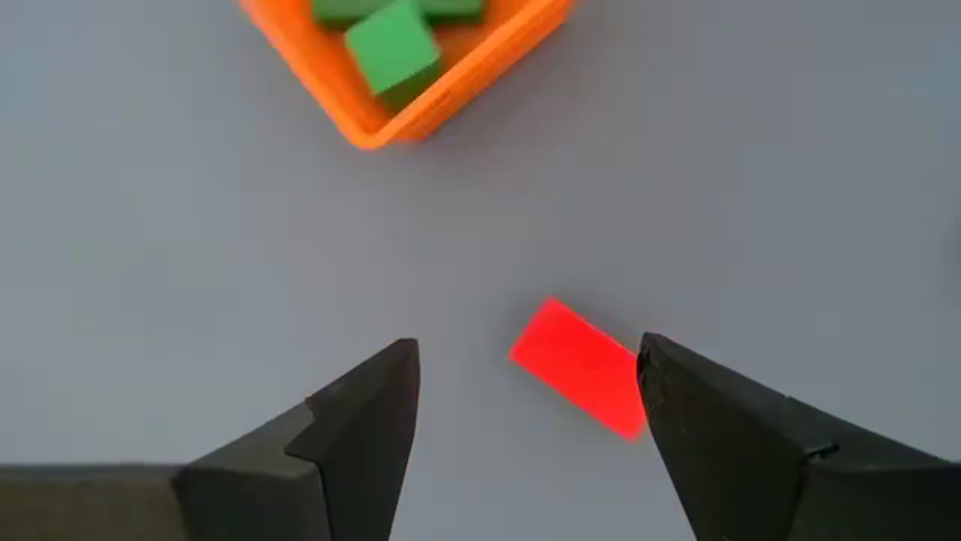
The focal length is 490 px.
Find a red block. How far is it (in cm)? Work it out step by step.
Location: (568, 353)
Endpoints: (569, 398), (612, 338)
Apparent size = √((612 - 569)² + (398 - 338)²) = 74 px
True size ≈ 3.1 cm
Distance = focal length × true size / apparent size = 490 × 3.1 / 74 = 20.5 cm
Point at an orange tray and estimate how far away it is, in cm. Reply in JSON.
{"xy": [485, 45], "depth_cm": 16.2}
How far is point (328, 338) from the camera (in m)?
0.231
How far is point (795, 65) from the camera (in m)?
0.203
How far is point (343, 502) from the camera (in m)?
0.065
